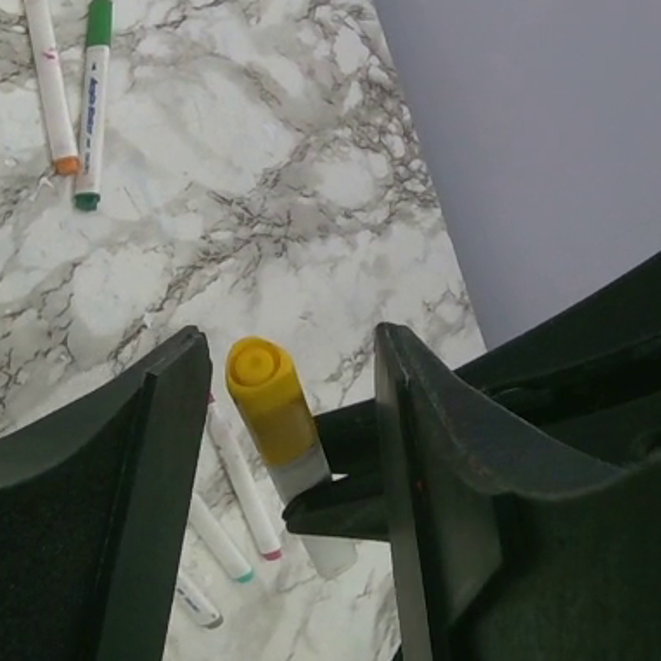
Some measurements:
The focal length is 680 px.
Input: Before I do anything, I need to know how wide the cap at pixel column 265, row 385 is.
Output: 12 mm.
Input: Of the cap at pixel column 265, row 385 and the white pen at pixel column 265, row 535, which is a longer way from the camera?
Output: The white pen.
